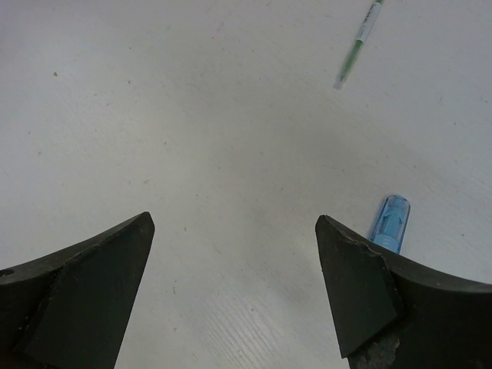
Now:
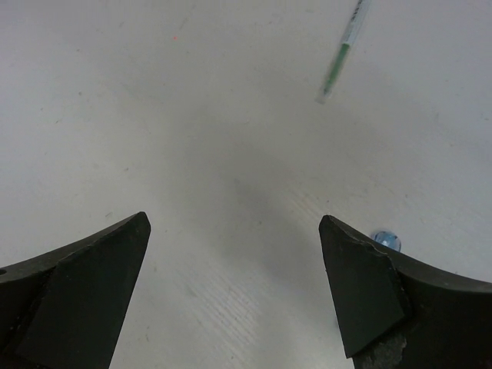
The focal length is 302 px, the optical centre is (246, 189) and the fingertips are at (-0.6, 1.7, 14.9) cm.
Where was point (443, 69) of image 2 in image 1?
[446, 60]
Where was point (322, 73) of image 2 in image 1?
[339, 64]
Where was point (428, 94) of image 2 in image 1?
[432, 82]
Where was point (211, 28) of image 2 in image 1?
[244, 30]
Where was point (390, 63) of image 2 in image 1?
[398, 56]
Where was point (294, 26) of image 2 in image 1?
[315, 27]
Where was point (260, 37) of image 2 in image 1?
[286, 36]
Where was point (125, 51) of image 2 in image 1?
[170, 48]
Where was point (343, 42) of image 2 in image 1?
[357, 39]
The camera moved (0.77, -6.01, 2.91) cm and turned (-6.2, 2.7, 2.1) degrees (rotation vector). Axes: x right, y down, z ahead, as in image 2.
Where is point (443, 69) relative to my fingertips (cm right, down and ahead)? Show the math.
Same point in image 1: (446, 60)
Lens distortion: small
Corrected for the turn = (446, 60) rotated by (6.2, -2.7, -2.1) degrees = (431, 17)
Shift in y = 17 − 69 = -52 px
Pixels from centre = 17 − 189 = -172 px
Depth = (focal length × move down − pixels from centre × move ahead) ÷ shift = (302 × (-6.01) − (-172) × 2.91) ÷ (-52) = (-1815.02 − (-500.52)) ÷ (-52) = -1314.5 ÷ (-52) = 25.3 cm
Right of the camera ≈ 16.8 cm
Down from the camera ≈ -10.2 cm
Offset = (right, down, depth) − fingertips = (16.8, -10.2, 25.3) − (-0.6, 1.7, 14.9) = (17.4, -11.9, 10.4) cm
Between the fingers? no
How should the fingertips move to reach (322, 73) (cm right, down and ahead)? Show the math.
Same point in image 1: (339, 64)
Lens distortion: small
Corrected for the turn = (339, 64) rotated by (6.2, -2.7, -2.1) degrees = (323, 22)
Shift in y = 22 − 73 = -51 px
Pixels from centre = 22 − 189 = -167 px
Depth = (focal length × move down − pixels from centre × move ahead) ÷ shift = (302 × (-6.01) − (-167) × 2.91) ÷ (-51) = (-1815.02 − (-485.97)) ÷ (-51) = -1329.05 ÷ (-51) = 26.1 cm
Right of the camera = (x − centre x) × depth ÷ focal length = (322 − 246) × 26.1 ÷ 302 = 6.6 cm
Down from the camera = (y − centre y) × depth ÷ focal length = (73 − 189) × 26.1 ÷ 302 = -10.0 cm
Offset = (right, down, depth) − fingertips = (6.6, -10.0, 26.1) − (-0.6, 1.7, 14.9) = (7.2, -11.7, 11.2) cm
Between the fingers? no
